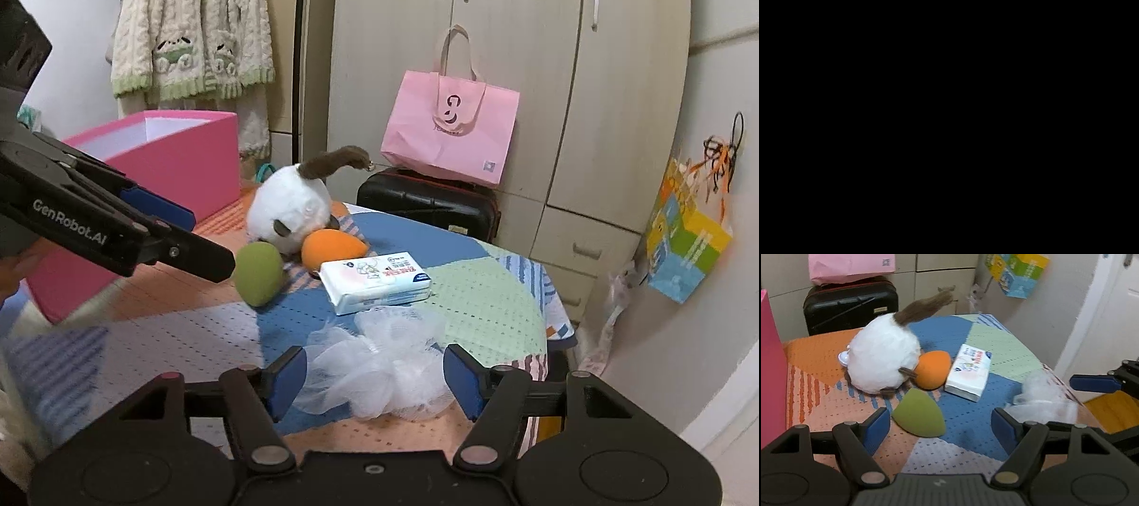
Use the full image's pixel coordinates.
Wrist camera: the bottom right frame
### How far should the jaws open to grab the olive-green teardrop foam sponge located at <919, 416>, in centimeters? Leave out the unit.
5.2

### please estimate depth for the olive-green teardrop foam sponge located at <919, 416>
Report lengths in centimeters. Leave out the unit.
20.0

